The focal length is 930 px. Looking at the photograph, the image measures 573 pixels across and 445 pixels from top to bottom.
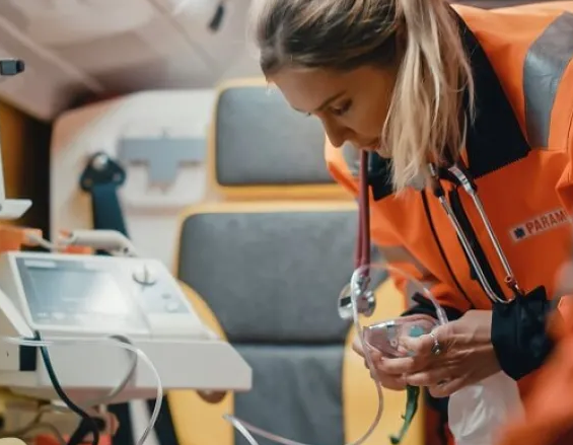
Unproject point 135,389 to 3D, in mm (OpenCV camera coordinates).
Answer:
(-265, 294, 1635)

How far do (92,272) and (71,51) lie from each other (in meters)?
0.77

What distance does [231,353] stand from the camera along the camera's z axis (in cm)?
170

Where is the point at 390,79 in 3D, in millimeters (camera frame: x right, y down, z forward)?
(155, -212, 1384)

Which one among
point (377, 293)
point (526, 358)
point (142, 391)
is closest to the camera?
point (526, 358)

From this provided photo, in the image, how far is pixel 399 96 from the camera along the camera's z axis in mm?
1335

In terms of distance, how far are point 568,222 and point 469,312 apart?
22 cm

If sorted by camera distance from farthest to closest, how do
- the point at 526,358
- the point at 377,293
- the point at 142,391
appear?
the point at 377,293 → the point at 142,391 → the point at 526,358

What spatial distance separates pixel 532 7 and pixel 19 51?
4.05ft

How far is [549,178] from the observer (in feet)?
4.53

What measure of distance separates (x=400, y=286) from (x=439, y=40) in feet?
2.22

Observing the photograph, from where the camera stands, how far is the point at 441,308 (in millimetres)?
1584

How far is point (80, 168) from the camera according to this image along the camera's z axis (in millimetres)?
2419

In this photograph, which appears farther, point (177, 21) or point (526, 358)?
point (177, 21)

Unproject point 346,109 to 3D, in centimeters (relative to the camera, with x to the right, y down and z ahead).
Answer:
(9, -17, 139)

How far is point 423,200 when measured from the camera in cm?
154

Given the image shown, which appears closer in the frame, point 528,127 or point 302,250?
point 528,127

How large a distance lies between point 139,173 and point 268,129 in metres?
0.38

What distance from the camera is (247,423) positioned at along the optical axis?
7.21 feet

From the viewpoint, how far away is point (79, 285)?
177 cm

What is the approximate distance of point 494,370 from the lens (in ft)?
4.71

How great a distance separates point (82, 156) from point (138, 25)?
368 mm

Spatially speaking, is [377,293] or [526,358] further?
[377,293]
